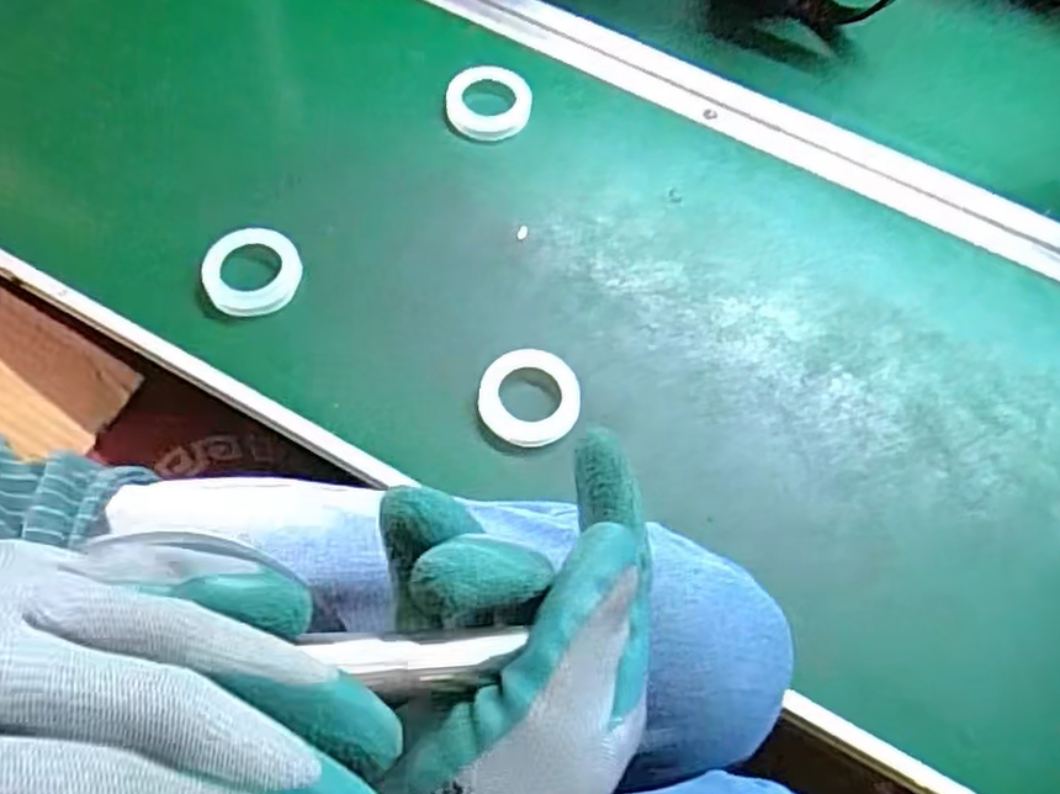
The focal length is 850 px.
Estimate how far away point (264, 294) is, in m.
0.506
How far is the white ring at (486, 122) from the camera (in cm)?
58.8
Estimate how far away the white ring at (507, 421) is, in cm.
49.8
